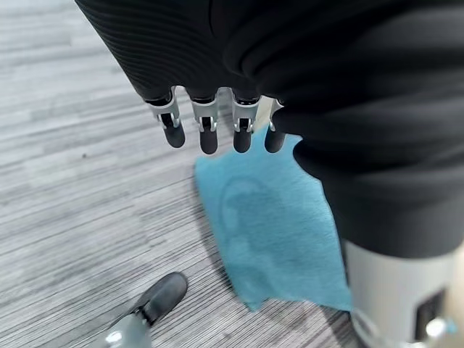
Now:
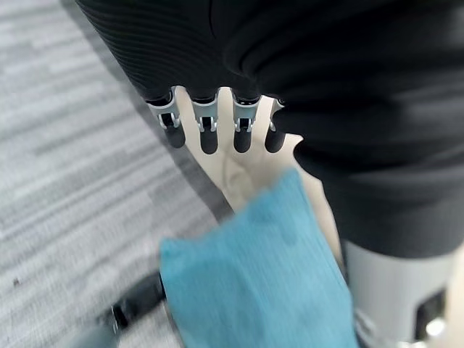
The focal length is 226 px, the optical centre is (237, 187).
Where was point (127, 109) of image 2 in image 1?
hidden
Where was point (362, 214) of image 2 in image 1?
on the gripper
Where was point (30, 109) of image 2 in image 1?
[96, 37]
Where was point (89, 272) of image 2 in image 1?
[132, 169]
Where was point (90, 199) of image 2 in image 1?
[138, 116]
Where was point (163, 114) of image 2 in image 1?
on the gripper
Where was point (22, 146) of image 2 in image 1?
[87, 63]
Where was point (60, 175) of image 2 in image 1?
[115, 92]
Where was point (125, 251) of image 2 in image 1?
[162, 161]
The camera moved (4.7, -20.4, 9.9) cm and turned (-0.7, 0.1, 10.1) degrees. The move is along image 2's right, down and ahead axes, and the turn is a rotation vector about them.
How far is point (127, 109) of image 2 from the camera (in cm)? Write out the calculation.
In image 1: hidden, so can't triangulate
Depth ≈ 76.3 cm
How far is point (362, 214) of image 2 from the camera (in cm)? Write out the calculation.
In image 1: it moves with the camera, so can't triangulate
Depth ≈ 6.3 cm
